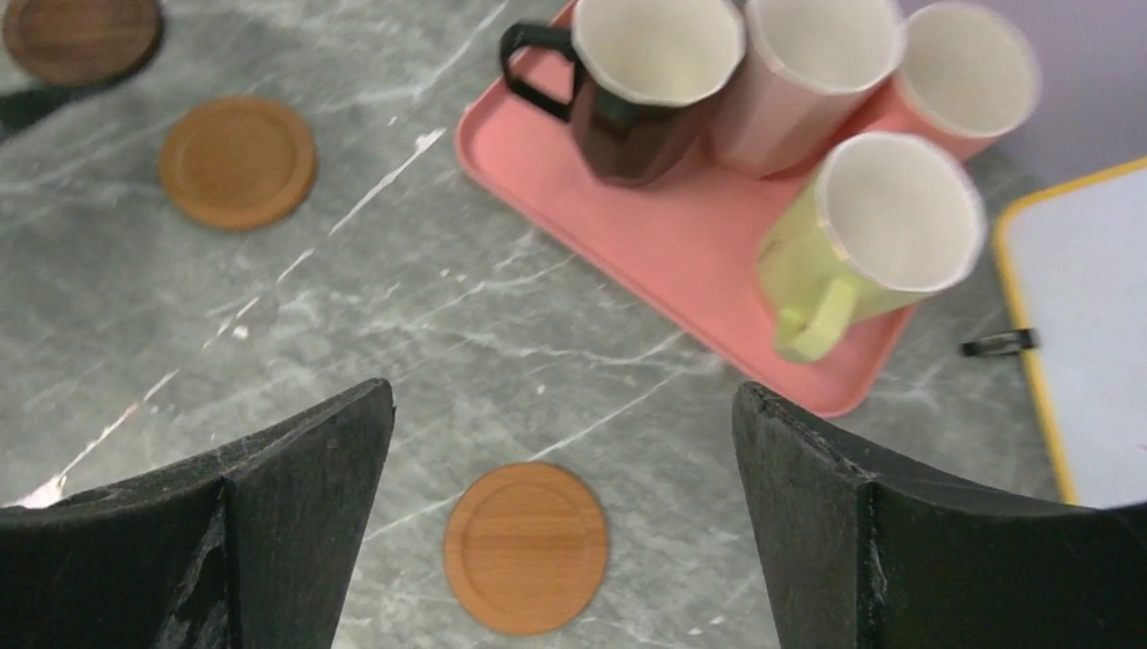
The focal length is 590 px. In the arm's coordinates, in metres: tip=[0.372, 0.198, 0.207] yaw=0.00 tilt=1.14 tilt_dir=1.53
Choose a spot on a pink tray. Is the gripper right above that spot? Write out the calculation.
Pink tray: at (704, 257)
Where the gripper would land: (545, 444)
Offset right in the picture: about 0.099 m
Offset up in the picture: about 0.120 m
Picture right, in the arm's axes = (cos(yaw), sin(yaw)) = (cos(0.00), sin(0.00)) = (1.000, 0.000)
Picture up, in the arm's axes = (-sin(yaw), cos(yaw)) = (0.000, 1.000)
Move = offset right * picture right + offset up * picture up = 0.099 * (1.000, 0.000) + 0.120 * (0.000, 1.000) = (0.099, 0.120) m
Target = tip + move = (0.372, 0.198) + (0.099, 0.120) = (0.471, 0.318) m
Length of the move = sqrt(0.099^2 + 0.120^2) = 0.156 m
Lined up (within 0.02 m)? 0.156 >= 0.02, so no
